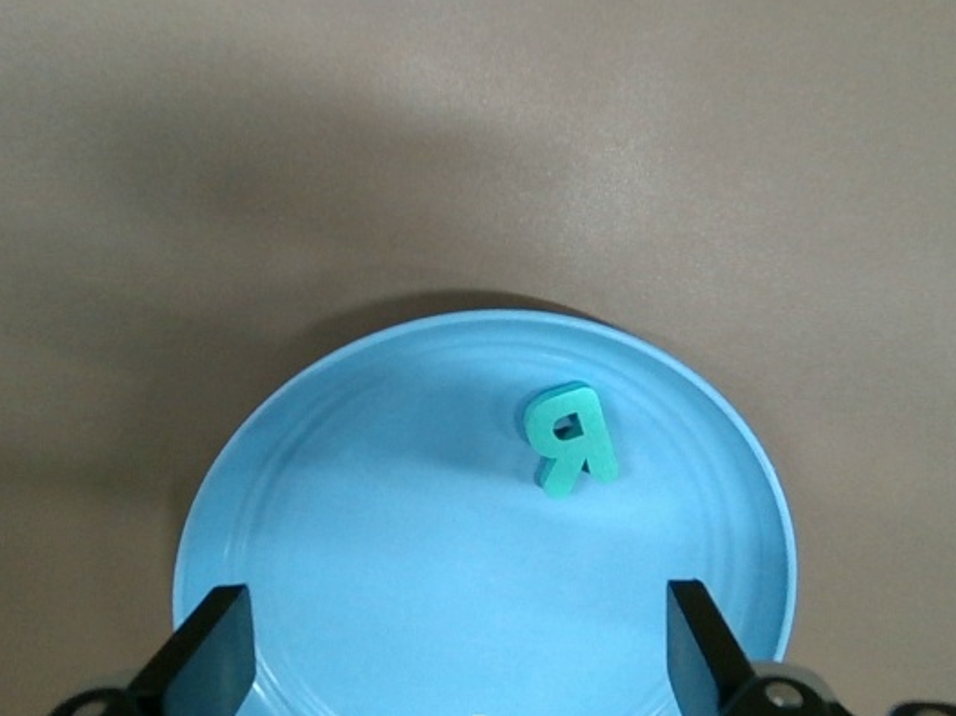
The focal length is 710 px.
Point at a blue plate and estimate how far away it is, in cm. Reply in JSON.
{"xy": [453, 615], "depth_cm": 24.2}
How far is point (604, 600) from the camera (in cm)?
24.6
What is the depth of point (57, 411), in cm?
22.1
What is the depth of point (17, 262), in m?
0.210
